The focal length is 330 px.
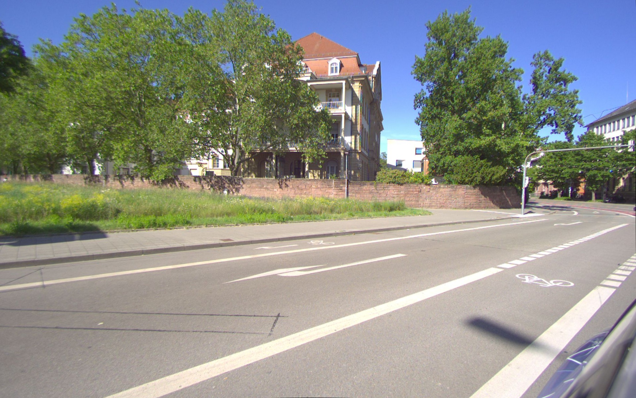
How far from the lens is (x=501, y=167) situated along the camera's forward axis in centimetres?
3115

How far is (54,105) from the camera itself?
30.9m

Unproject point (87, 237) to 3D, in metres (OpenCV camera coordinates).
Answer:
(-6.20, 1.12, 9.01)

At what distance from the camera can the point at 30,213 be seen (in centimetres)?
1030

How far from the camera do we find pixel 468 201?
105 feet

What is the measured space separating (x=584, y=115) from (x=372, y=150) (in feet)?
91.5

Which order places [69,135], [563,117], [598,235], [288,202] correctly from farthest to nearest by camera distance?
[69,135]
[563,117]
[288,202]
[598,235]

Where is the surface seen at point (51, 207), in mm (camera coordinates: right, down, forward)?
(-8441, 365, 10581)

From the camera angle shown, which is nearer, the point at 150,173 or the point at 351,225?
the point at 351,225

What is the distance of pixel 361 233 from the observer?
12.7 m

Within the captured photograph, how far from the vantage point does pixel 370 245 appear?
32.2 feet

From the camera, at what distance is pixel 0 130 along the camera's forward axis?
3811cm

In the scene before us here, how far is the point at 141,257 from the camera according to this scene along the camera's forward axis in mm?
7650

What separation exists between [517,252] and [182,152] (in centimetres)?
3290

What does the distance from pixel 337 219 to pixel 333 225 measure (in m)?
2.25

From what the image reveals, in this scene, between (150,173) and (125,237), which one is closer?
(125,237)

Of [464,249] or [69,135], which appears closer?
[464,249]

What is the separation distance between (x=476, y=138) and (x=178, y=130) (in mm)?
27414

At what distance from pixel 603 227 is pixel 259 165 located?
37.3 m

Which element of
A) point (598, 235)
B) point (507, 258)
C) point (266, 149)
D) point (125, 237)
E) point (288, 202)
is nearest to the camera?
point (507, 258)

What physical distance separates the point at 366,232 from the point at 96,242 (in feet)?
29.7

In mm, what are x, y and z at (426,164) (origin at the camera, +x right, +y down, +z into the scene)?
(23229, -6044, 67741)

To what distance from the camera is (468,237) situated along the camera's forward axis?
38.6ft
